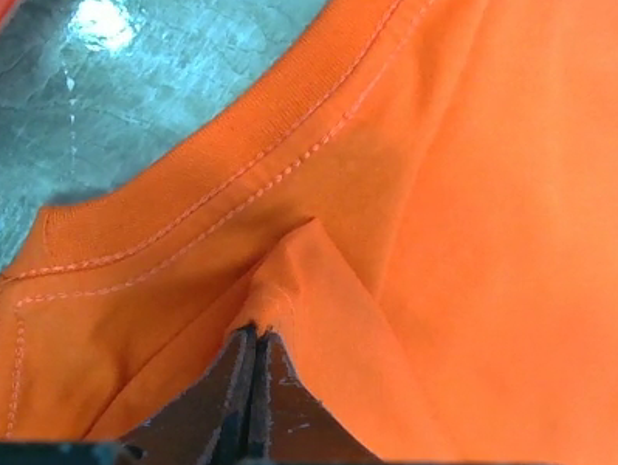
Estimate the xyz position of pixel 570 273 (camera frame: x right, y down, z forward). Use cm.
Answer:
(10.2, 1.6, 23.9)

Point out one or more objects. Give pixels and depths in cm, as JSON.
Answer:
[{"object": "collar", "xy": [256, 160], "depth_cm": 17.9}]

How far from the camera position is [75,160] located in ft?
0.542

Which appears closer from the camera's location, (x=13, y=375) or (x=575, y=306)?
(x=13, y=375)

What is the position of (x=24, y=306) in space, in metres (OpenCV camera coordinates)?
(-0.078, 0.020, 0.161)

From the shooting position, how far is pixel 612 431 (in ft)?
0.885

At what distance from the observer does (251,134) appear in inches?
7.00

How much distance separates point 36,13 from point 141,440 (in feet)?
0.402

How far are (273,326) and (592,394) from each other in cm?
17.0

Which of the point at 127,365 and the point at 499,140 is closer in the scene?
the point at 127,365

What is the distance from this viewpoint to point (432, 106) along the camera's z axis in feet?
0.623

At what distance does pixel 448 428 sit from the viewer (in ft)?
0.765

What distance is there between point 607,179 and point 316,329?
132mm

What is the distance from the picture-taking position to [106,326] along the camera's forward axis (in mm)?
169

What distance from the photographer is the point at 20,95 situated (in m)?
0.157

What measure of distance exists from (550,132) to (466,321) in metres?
0.074

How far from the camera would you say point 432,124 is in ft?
0.628

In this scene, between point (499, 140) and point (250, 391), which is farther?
point (499, 140)
